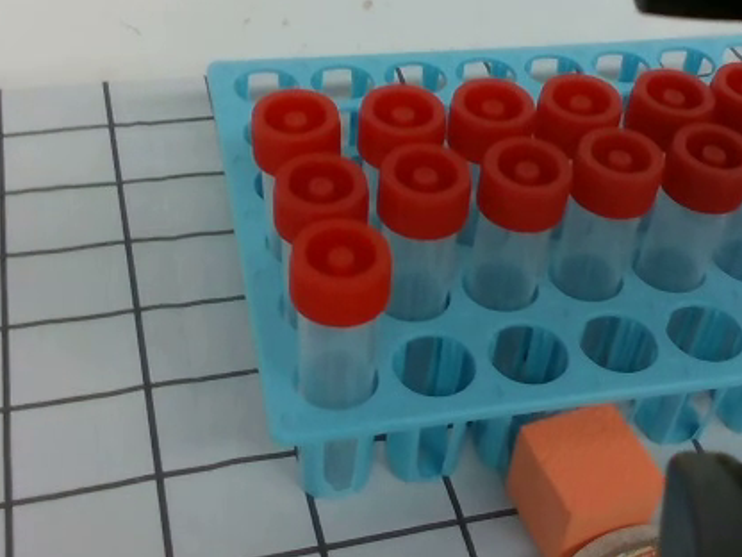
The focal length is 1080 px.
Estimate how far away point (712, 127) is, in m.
0.366
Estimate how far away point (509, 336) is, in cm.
36.9
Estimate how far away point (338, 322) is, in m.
0.300
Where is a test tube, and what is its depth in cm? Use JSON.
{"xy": [296, 124], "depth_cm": 34.3}
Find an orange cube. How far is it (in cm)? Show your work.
Position in the image: (585, 477)
Edge pixels: (518, 510), (641, 444)
Size in the image = √((641 - 518)² + (510 - 444)²) = 140 px
Actual size ≈ 4.7 cm
Distance = focal length × actual size / size in the image = 1080 × 4.7 / 140 = 36.3 cm
